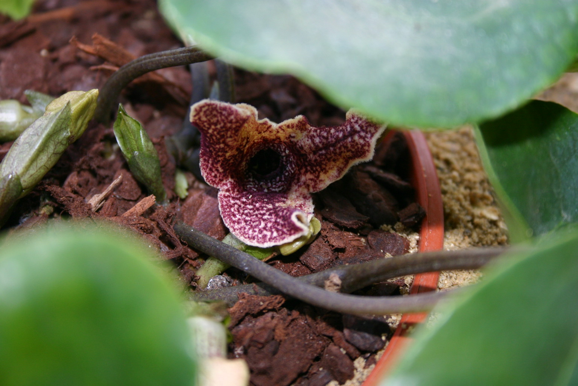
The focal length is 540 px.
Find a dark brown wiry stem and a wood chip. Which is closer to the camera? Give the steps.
Dark brown wiry stem: at (306, 287), depth ≈ 11.0 cm
Wood chip: at (103, 195), depth ≈ 13.8 cm
Depths: 11.0 < 13.8
Closer to the camera: dark brown wiry stem
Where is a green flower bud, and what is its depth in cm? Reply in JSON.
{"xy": [139, 153], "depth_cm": 13.4}
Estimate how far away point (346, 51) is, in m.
0.094
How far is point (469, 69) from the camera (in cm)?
9.7
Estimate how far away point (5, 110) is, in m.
0.141
